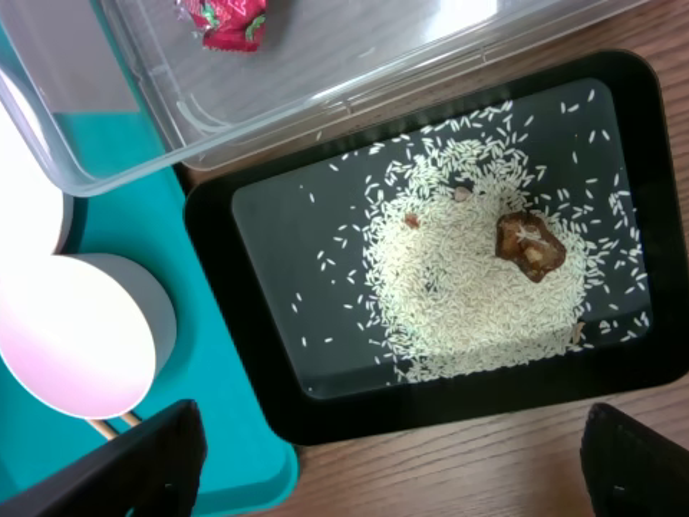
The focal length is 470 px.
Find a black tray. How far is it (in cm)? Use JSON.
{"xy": [329, 414], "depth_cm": 33.8}
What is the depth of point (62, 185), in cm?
21.4
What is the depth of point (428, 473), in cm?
35.7
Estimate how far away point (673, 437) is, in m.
0.318
